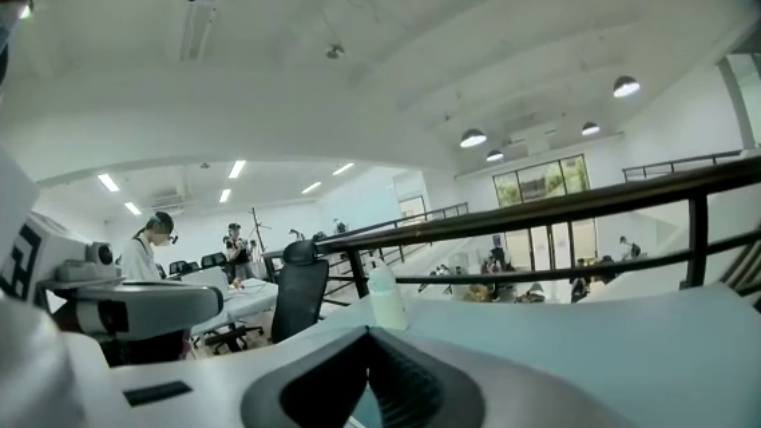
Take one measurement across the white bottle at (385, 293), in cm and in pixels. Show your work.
True span ≈ 8.6 cm
Opposite edges: (368, 299), (399, 290)
Span in the image = √((399 - 368)² + (299 - 290)²) = 32 px
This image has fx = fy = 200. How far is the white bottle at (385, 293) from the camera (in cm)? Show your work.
Depth = focal length × true span / span in the image = 200 × 8.6 / 32 = 53.8 cm
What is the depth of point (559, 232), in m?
4.746
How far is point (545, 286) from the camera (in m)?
4.439
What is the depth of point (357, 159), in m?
3.213
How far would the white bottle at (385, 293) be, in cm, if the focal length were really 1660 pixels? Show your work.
Depth = focal length × true span / span in the image = 1660 × 8.6 / 32 = 446.1 cm
